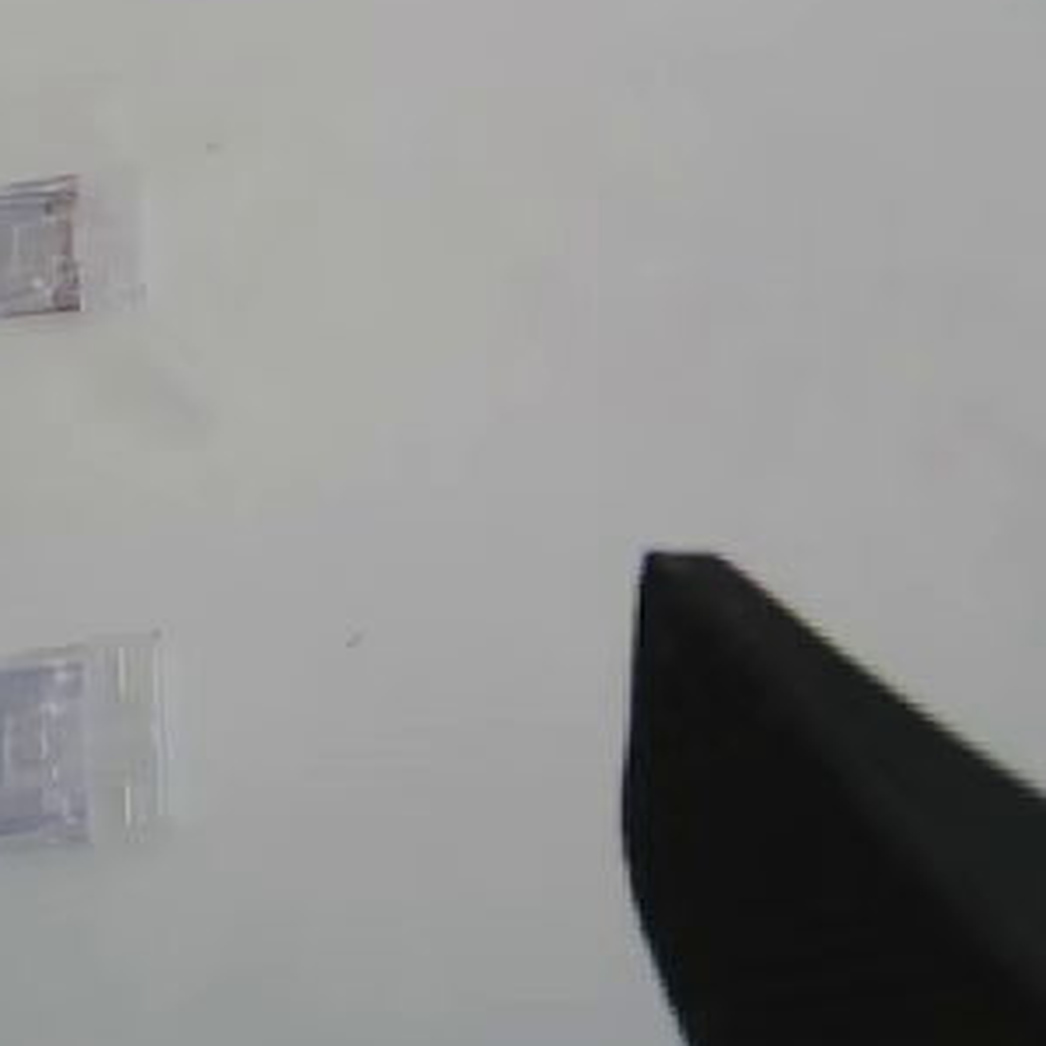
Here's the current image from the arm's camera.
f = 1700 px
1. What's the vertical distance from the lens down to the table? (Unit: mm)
Around 319 mm
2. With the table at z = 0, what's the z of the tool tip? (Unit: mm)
Around 206 mm
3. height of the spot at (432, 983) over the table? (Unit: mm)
Around 0 mm
